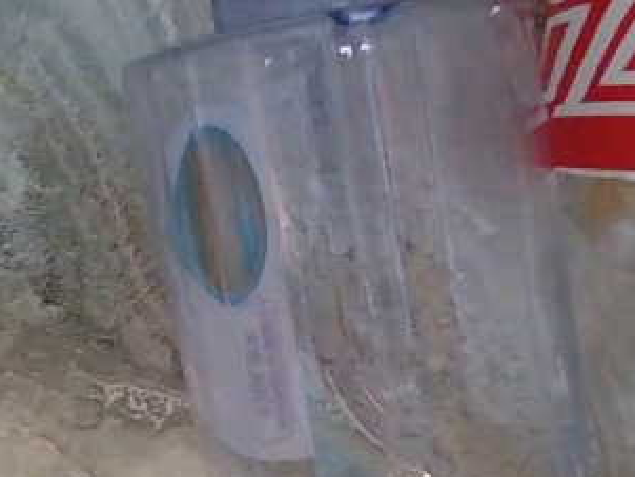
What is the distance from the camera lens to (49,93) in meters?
0.133

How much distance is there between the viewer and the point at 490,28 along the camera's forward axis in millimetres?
103

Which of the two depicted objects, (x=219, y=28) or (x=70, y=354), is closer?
(x=219, y=28)

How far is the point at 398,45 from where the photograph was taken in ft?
0.320

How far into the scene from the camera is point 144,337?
0.459ft

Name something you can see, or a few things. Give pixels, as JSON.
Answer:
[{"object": "white-capped bottle", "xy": [354, 295]}]

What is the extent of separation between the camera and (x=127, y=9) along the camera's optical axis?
0.134 m

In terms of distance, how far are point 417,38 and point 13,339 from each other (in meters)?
0.082

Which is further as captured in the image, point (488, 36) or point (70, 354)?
point (70, 354)

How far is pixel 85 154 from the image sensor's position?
135mm

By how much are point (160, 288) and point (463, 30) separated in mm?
68

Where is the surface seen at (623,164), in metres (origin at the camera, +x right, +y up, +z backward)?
(0.041, 0.010, -0.109)

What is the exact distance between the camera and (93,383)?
13.9 cm

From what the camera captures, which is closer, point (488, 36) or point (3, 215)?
point (488, 36)

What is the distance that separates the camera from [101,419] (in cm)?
14.0

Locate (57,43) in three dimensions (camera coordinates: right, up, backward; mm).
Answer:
(-41, 31, -133)
